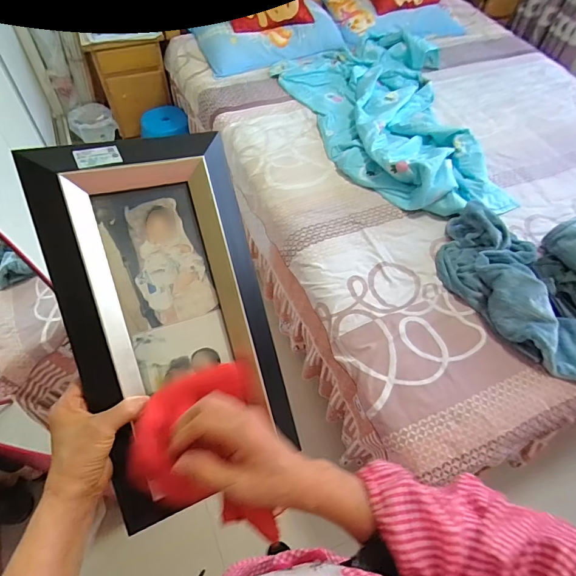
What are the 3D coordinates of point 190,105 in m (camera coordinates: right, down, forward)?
(-0.470, -0.879, 1.875)

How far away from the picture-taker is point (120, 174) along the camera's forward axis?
1.302 feet

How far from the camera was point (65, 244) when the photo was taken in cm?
37.0

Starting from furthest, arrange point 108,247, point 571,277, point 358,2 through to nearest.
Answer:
1. point 358,2
2. point 571,277
3. point 108,247

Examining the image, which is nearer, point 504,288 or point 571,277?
point 504,288

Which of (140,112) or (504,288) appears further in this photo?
(140,112)

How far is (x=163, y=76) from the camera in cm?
204.1

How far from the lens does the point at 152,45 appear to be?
1958 millimetres

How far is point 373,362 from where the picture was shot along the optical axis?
3.324 ft

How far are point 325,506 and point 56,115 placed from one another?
2575 millimetres

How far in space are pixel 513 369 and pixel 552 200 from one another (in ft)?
2.633

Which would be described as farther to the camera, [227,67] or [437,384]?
[227,67]

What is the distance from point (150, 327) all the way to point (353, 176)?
44.12 inches

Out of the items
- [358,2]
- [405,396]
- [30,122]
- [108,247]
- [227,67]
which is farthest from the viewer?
[358,2]

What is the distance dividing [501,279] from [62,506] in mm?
1062

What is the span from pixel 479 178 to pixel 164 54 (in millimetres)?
1671

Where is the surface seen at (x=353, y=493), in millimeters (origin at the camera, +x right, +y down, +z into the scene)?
(57, 179, 339)

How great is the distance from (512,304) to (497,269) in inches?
3.94

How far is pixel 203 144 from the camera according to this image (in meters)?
0.428

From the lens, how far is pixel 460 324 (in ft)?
3.509

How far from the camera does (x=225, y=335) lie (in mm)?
442

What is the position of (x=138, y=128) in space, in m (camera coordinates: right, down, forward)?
(-0.810, -0.867, 2.115)

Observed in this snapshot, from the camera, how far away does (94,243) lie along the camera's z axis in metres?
0.383
